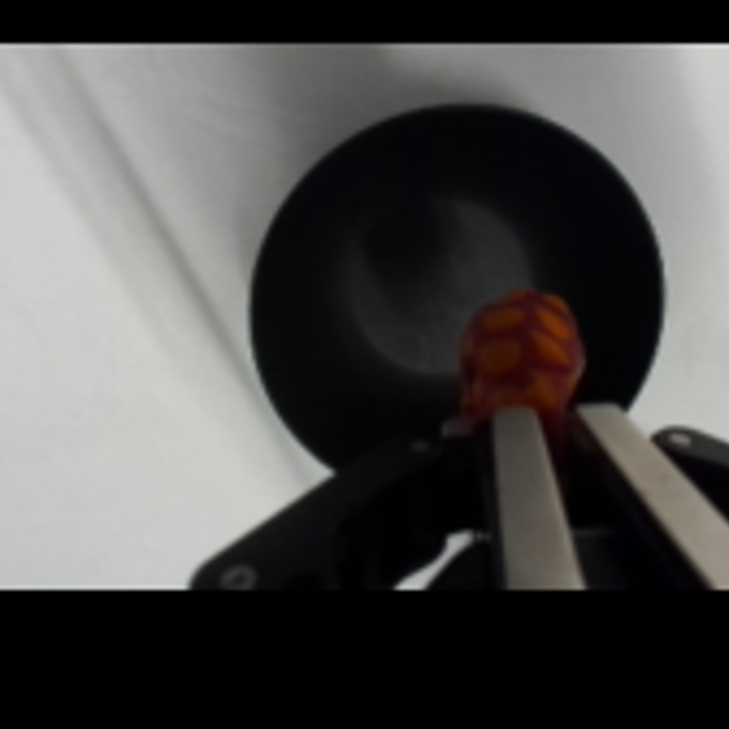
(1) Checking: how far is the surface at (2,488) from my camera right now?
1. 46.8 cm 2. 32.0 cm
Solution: 2
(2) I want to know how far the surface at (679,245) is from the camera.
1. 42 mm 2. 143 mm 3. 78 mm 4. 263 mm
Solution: 4
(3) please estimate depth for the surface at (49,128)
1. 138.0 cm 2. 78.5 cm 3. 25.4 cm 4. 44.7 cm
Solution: 3
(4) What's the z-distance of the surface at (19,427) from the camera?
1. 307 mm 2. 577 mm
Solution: 1
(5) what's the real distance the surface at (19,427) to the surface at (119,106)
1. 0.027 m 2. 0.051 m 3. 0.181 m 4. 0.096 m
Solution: 3
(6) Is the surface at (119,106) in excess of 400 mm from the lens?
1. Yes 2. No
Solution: 2
